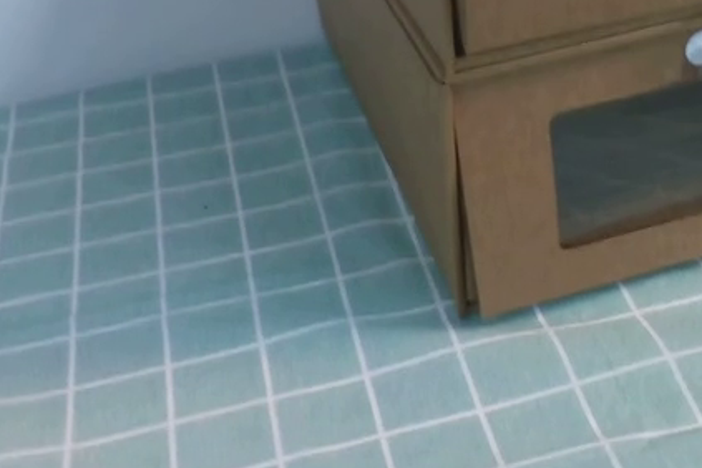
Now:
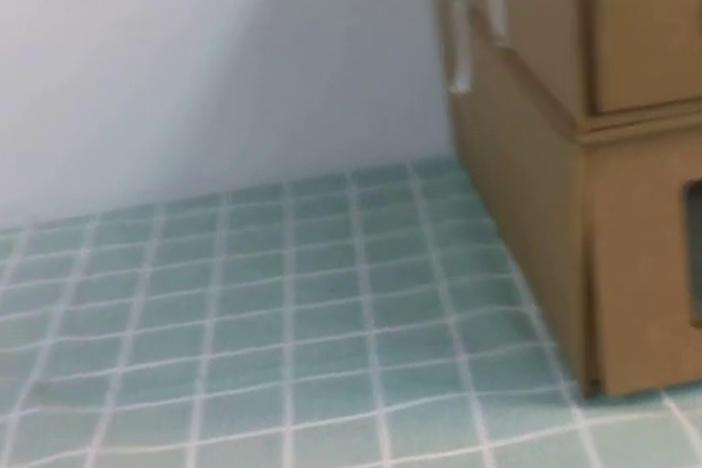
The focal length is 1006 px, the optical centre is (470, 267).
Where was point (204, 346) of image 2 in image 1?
[73, 277]
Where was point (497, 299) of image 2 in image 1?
[373, 210]
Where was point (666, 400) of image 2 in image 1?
[537, 316]
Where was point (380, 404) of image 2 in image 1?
[261, 334]
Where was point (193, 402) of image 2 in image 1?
[67, 343]
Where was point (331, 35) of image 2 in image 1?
out of view
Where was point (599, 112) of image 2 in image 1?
[466, 53]
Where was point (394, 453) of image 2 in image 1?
[277, 388]
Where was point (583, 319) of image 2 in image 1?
[456, 248]
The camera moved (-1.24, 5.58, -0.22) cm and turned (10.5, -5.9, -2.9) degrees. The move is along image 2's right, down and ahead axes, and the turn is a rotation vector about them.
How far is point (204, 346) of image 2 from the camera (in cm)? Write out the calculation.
In image 1: (73, 277)
Lens distortion: small
Corrected for the turn = (73, 277) rotated by (-10.5, 5.9, 2.9) degrees = (178, 443)
Disparity in y = 443 - 346 = 97 px
Pixels from centre = 443 - 267 = 176 px
Depth = (focal length * move down - pixels from centre * move ahead) / disparity = (1006 * 5.58 - 176 * (-0.22)) / 97 = (5613.48 - (-38.72)) / 97 = 5652.2 / 97 = 58.3 cm
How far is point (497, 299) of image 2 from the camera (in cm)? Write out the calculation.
In image 1: (373, 210)
Lens distortion: small
Corrected for the turn = (373, 210) rotated by (-10.5, 5.9, 2.9) degrees = (475, 393)
Disparity in y = 393 - 299 = 94 px
Pixels from centre = 393 - 267 = 126 px
Depth = (focal length * move down - pixels from centre * move ahead) / disparity = (1006 * 5.58 - 126 * (-0.22)) / 94 = (5613.48 - (-27.72)) / 94 = 5641.2 / 94 = 60.0 cm
